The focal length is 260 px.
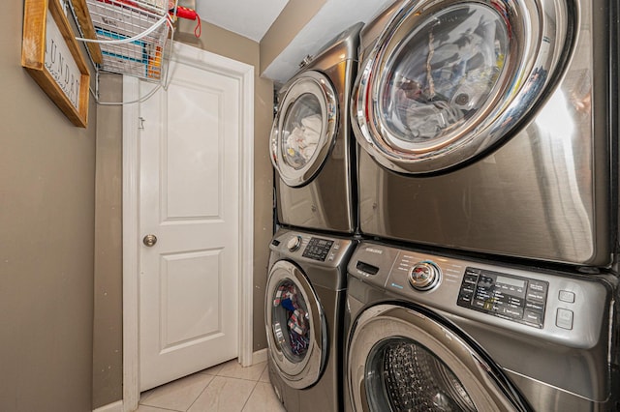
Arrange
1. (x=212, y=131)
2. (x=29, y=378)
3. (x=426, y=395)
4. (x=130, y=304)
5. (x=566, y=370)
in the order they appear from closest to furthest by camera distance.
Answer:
(x=566, y=370)
(x=29, y=378)
(x=426, y=395)
(x=130, y=304)
(x=212, y=131)

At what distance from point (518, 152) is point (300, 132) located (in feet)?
3.60

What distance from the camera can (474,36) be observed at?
765 mm

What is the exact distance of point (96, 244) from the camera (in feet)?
4.60

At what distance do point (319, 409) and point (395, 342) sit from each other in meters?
0.60

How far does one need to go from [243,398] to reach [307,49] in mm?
2161

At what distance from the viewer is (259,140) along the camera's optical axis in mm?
1911

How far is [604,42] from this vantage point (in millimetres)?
522

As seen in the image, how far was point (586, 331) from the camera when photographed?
1.60 feet

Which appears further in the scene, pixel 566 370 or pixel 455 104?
pixel 455 104

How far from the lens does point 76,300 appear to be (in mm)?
1094

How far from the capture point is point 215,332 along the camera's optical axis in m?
1.84

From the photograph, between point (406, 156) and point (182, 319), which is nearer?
point (406, 156)

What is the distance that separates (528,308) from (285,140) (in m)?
1.35

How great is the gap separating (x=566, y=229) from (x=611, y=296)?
0.46 ft

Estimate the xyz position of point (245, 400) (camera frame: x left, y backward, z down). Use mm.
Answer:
(384, -1533, 1165)

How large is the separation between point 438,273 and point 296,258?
686mm

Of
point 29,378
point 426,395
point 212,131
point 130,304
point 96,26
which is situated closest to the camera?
point 29,378

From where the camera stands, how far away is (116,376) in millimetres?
1462

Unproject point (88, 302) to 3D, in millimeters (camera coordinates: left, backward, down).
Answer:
(1116, -1296, 486)

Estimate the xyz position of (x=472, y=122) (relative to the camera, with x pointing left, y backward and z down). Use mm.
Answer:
(-409, -647, -211)

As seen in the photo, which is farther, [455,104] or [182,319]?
[182,319]

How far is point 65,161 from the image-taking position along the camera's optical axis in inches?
38.5
